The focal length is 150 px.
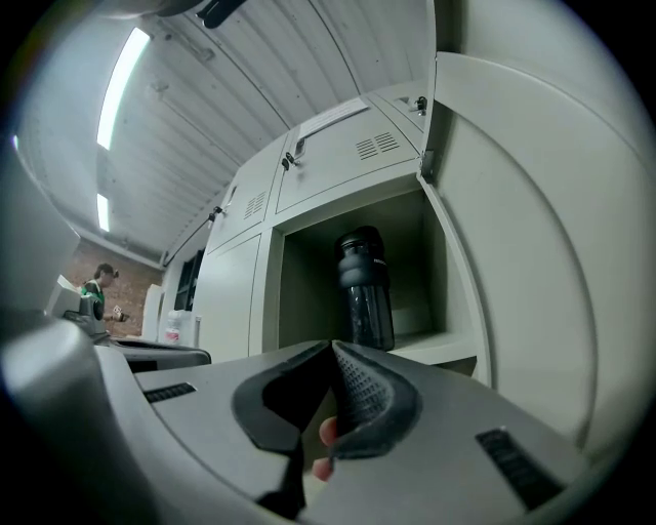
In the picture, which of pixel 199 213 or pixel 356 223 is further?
pixel 199 213

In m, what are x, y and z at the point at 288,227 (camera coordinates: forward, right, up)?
(0.267, -0.074, 0.065)

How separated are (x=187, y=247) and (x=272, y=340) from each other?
369.4 centimetres

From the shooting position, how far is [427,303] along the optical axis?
0.449 m

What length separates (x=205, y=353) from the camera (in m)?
0.115

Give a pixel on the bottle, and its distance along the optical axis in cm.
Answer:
(368, 289), 22.0 cm

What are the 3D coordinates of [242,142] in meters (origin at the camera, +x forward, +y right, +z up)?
(1.300, -0.957, 1.325)

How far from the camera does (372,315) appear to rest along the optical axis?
208mm

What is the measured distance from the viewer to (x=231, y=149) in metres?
1.342

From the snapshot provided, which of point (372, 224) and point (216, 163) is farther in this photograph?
point (216, 163)

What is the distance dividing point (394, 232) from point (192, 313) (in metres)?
0.565

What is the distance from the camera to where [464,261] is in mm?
119

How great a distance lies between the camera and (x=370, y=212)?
261 millimetres

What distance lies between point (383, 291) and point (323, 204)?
16.0 cm

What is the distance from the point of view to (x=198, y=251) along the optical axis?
265.0 cm

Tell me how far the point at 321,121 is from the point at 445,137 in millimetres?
435

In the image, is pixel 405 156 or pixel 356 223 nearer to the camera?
pixel 405 156

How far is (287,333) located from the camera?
225mm
